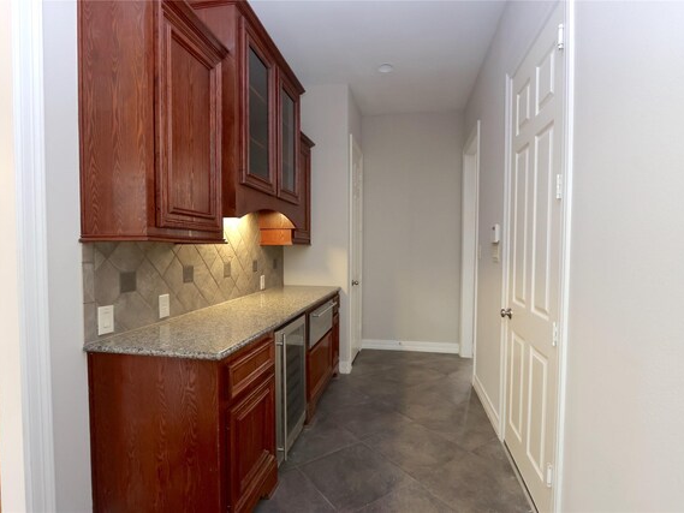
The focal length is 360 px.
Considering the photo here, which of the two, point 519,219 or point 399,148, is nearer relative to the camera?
point 519,219

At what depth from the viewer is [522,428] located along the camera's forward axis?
79.6 inches

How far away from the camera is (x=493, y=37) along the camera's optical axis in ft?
8.99

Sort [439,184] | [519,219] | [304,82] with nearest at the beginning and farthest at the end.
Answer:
[519,219]
[304,82]
[439,184]

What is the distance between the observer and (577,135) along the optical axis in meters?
1.38

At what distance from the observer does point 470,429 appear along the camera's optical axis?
2.59m

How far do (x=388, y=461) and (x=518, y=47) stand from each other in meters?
2.61

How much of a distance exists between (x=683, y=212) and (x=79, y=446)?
83.8 inches

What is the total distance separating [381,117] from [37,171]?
3885 millimetres

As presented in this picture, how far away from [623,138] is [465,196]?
3.14 m

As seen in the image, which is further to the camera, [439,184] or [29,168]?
[439,184]

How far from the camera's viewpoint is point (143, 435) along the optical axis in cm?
147

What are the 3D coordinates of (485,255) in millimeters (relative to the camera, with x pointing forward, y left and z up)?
(3035, -1209, 10)

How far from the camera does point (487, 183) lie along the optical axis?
2.96m

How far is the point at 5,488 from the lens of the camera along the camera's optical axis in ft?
4.25

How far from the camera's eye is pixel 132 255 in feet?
5.69

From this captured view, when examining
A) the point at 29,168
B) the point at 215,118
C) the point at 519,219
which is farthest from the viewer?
the point at 519,219

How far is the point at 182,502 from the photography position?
1.46m

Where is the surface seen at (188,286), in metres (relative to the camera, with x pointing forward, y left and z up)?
(2.15, 0.92, -0.18)

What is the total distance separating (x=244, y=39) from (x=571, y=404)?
2283 mm

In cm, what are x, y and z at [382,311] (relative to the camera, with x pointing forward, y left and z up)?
(458, -52, -70)

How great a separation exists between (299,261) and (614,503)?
3000mm
